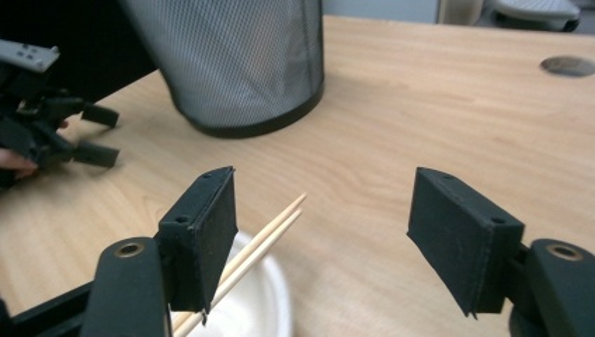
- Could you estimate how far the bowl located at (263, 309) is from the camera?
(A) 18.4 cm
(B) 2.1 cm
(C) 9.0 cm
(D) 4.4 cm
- A
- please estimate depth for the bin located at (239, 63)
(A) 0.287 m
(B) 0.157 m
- A
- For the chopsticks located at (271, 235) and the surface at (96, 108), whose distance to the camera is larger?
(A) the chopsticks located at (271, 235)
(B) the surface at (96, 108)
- B
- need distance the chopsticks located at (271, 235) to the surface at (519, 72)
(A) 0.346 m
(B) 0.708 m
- A
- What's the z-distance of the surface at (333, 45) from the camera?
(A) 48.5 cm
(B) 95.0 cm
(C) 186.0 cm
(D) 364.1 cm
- A
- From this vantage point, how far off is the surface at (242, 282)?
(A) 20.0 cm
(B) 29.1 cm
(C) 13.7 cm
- A
